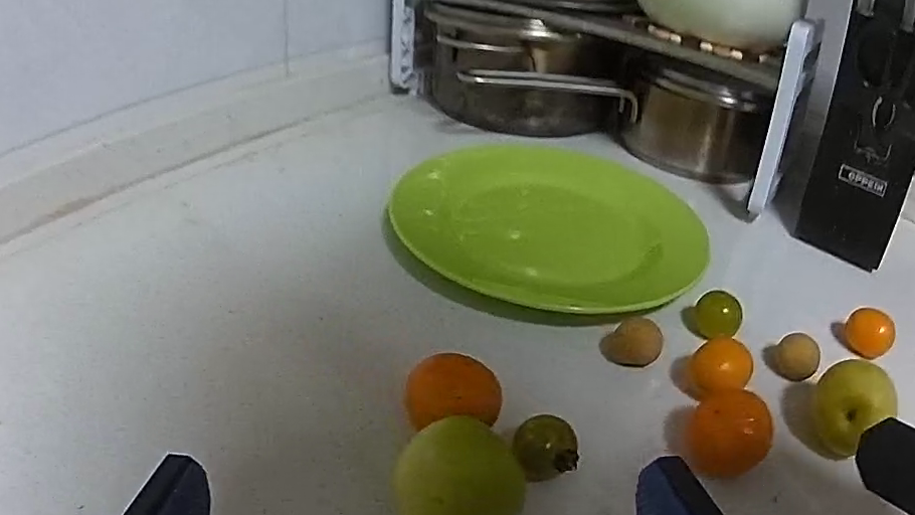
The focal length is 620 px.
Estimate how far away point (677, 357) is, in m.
0.328
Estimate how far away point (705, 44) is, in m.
0.424
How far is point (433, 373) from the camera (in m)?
0.263
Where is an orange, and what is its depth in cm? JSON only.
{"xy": [448, 382], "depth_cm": 26.0}
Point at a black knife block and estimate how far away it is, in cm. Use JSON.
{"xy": [890, 87], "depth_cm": 33.6}
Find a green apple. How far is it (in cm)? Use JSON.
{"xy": [857, 395], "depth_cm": 24.7}
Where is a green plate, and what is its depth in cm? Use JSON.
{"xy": [543, 227], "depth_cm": 42.9}
